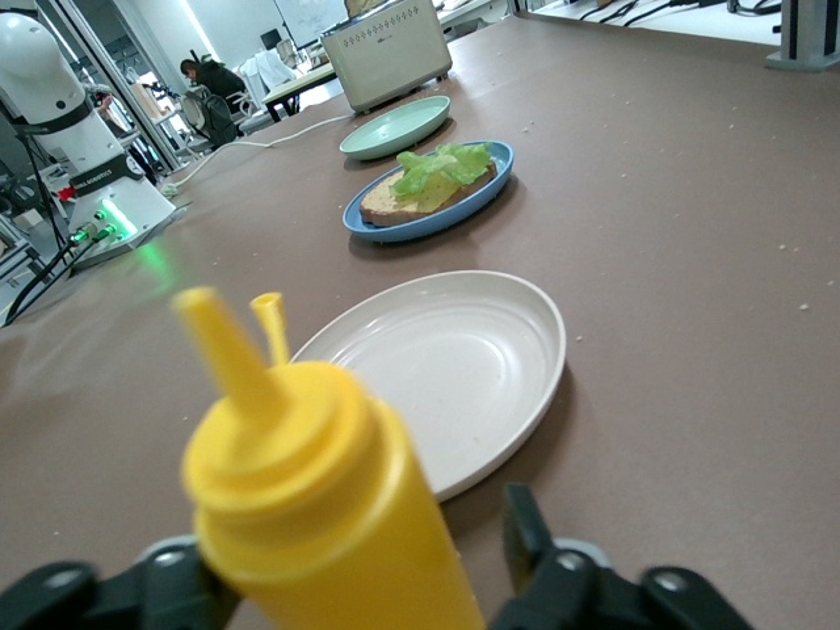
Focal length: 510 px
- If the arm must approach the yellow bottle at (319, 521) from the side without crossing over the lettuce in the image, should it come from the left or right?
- left
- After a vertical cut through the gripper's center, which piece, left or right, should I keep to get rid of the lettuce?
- left
